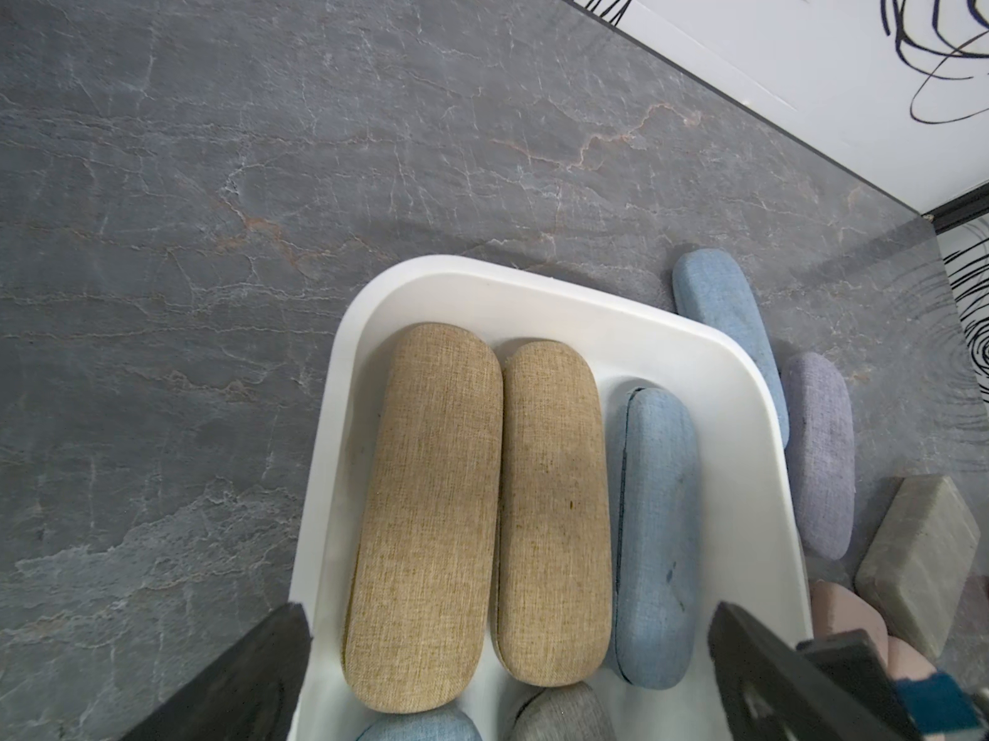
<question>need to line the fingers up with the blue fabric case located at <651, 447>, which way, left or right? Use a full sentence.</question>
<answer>To reach the blue fabric case located at <651, 447>, the hand has to go right.</answer>
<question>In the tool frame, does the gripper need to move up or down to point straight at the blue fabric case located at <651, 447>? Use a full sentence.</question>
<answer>In the tool frame, the vertical direction toward the blue fabric case located at <651, 447> is down.</answer>
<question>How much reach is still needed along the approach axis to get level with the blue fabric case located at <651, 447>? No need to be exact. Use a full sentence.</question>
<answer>Along the tool axis, the blue fabric case located at <651, 447> sits beyond the tool tip by 6 in.</answer>
